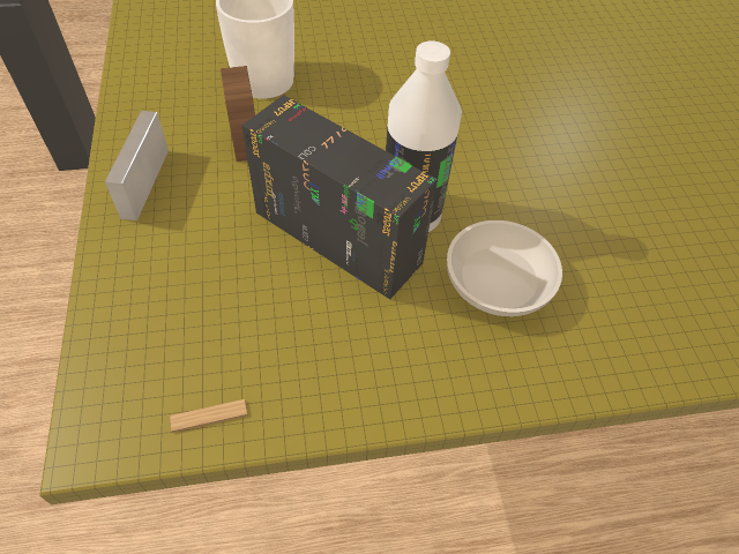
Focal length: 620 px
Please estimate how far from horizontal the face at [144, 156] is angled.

90°

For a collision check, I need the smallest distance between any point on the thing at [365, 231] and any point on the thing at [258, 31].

15.4 cm

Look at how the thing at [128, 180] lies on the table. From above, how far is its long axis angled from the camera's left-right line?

83°

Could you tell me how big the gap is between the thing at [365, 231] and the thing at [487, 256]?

2.3 cm

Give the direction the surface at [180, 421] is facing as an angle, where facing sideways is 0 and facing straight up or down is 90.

89°

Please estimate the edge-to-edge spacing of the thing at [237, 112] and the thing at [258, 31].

5.0 cm

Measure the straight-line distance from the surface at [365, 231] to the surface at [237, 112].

22.7 cm

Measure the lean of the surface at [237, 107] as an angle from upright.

0°

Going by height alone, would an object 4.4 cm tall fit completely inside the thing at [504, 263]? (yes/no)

no

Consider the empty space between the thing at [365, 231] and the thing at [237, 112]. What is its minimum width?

5.6 cm

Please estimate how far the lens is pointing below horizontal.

54°

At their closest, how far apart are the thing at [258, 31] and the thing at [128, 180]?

13.1 cm

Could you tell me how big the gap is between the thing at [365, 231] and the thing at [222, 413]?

17.3 cm

